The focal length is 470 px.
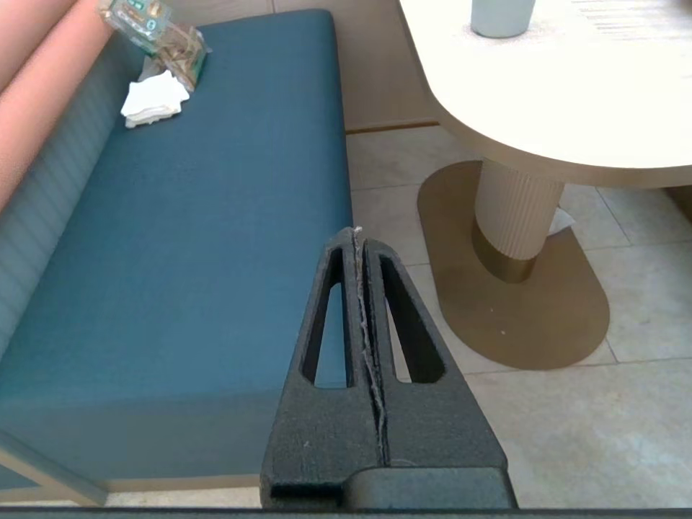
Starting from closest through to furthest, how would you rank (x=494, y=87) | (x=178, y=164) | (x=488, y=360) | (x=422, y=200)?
(x=494, y=87)
(x=178, y=164)
(x=488, y=360)
(x=422, y=200)

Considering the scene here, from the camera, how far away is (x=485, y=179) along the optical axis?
1.130 meters

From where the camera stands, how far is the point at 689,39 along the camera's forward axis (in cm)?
47.9

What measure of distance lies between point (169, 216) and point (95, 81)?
0.418 meters

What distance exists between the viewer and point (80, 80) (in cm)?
85.7

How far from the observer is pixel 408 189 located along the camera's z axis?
149.1cm

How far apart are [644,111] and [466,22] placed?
0.227 meters

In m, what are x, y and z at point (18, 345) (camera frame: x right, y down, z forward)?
(-0.484, 0.127, 0.656)

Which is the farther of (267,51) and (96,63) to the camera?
(267,51)

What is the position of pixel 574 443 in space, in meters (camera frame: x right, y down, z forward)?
(0.451, 0.366, 0.962)

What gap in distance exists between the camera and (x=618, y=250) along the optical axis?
4.206 feet

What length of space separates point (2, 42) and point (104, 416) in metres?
0.582

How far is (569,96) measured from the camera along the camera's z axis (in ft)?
1.412

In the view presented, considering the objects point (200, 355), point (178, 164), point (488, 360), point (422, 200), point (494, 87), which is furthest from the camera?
point (422, 200)

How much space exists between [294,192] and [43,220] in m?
0.438

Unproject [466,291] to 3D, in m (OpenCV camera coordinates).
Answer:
(0.298, 0.081, 1.211)

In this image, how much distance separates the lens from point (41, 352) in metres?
0.643

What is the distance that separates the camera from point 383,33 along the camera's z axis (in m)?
1.477

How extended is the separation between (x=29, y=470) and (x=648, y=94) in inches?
37.38

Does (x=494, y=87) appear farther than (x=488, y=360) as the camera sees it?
No

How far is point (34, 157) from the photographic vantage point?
70.7cm

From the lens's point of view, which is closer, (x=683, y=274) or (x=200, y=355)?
(x=200, y=355)

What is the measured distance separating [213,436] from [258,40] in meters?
1.020
